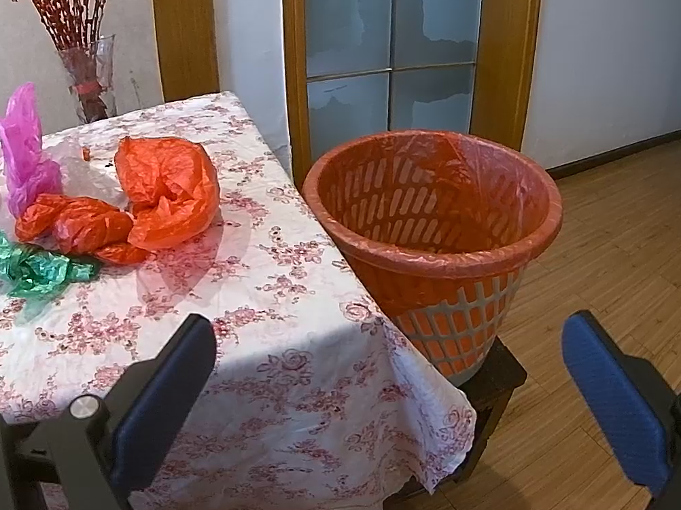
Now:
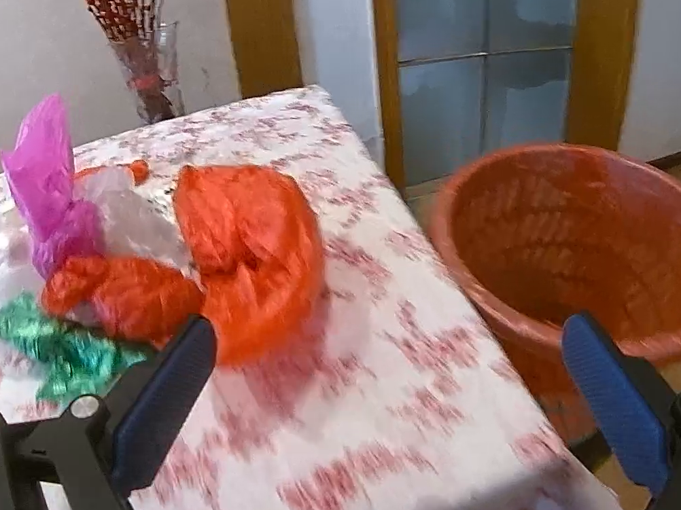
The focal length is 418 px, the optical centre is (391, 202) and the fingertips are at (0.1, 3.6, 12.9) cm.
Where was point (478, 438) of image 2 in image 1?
[317, 303]
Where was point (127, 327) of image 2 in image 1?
[79, 241]
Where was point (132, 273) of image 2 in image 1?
[86, 204]
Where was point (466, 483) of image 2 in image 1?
[305, 328]
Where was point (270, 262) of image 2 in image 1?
[182, 194]
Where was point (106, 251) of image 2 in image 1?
[65, 194]
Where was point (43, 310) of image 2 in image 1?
[15, 238]
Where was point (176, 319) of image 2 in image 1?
[115, 237]
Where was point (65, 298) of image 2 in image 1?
[37, 221]
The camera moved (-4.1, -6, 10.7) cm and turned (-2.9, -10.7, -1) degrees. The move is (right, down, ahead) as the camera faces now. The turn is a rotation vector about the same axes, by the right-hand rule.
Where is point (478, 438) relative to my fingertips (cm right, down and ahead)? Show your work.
Match in image 1: (317, 303)
Lens distortion: too large to triangulate
Estimated depth ≈ 17.5 cm
Right of the camera ≈ 4.2 cm
Down from the camera ≈ 11.4 cm
Offset = (right, down, depth) − fingertips = (4.2, 11.4, 17.5) − (0.1, 3.6, 12.9) = (4.1, 7.8, 4.6) cm
Between the fingers? no
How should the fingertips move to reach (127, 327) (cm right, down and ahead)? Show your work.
Match in image 1: (79, 241)
Lens distortion: too large to triangulate
Estimated depth ≈ 19.9 cm
Right of the camera ≈ -15.3 cm
Down from the camera ≈ 7.3 cm
Offset = (right, down, depth) − fingertips = (-15.3, 7.3, 19.9) − (0.1, 3.6, 12.9) = (-15.4, 3.7, 7.0) cm
Between the fingers? no
